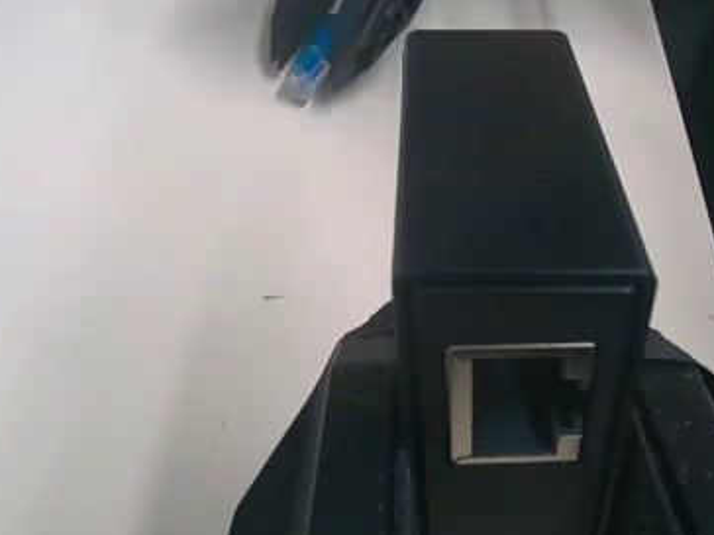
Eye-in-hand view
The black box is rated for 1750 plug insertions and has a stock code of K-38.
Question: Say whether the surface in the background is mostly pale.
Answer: Yes, mostly pale.

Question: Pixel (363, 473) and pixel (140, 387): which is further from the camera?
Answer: pixel (140, 387)

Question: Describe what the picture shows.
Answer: A black box with a metal-rimmed square socket is seen close up between dark gripper fingers over a white surface, with a blurry dark object and a blue and clear plug at the top.

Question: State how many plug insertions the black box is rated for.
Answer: 1750 insertions

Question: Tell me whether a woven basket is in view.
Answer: No, there is no woven basket in view.

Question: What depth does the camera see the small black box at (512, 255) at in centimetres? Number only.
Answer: 6.3

